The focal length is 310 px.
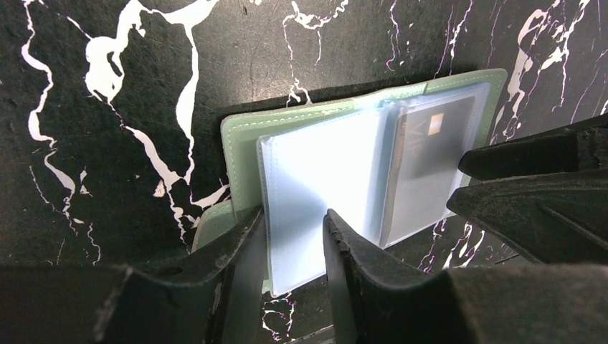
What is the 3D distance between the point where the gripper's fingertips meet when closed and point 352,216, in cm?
4.2

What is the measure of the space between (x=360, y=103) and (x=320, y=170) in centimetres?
3.7

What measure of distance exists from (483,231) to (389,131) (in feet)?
0.549

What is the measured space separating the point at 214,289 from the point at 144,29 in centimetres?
9.0

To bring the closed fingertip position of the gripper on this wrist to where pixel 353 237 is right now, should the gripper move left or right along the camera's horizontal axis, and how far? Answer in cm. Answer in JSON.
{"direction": "right", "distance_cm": 2.1}

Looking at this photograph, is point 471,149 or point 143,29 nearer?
point 143,29

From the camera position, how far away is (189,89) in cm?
11.6

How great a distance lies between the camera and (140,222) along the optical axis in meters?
0.131

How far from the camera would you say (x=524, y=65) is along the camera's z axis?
0.615 ft

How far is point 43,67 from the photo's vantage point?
9.5cm

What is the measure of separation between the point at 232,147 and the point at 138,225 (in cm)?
5.3

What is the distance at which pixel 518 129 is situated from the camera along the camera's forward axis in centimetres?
21.6

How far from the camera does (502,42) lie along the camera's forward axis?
172 mm

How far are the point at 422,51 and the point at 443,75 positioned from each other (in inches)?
0.87

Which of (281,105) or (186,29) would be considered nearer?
(186,29)

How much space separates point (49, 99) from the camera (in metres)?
0.099

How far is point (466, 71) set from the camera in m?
0.170

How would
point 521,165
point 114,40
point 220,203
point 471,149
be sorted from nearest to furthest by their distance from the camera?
point 114,40, point 220,203, point 521,165, point 471,149

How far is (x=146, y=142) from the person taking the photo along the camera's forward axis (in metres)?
0.118

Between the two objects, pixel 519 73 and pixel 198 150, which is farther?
pixel 519 73

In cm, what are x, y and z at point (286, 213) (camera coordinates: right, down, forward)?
(-0.6, 1.8, 14.7)

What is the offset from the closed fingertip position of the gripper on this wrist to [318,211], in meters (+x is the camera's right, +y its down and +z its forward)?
(0.013, 0.001, 0.009)

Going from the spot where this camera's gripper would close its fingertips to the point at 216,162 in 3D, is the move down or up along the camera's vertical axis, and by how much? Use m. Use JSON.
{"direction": "up", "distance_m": 0.023}

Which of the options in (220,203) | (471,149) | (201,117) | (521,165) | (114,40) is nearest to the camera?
(114,40)

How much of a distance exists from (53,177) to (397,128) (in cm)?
14.9

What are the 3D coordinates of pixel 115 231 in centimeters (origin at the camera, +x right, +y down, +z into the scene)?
(-7.6, 2.4, 12.9)

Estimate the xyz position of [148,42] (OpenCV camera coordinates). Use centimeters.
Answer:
(-5.0, -4.5, 10.4)
